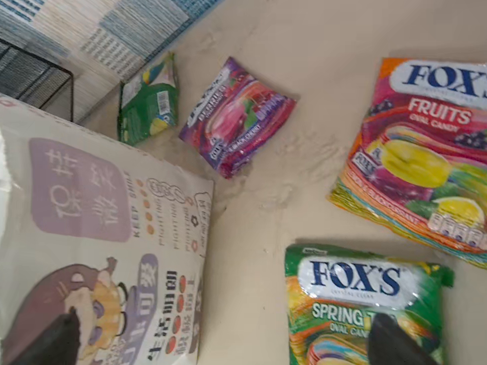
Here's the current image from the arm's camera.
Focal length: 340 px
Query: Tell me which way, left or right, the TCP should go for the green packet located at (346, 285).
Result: right
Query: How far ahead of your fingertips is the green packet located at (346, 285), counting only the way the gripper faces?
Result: about 13.9 cm
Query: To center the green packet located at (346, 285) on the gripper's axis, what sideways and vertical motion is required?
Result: right 10.5 cm, down 13.6 cm
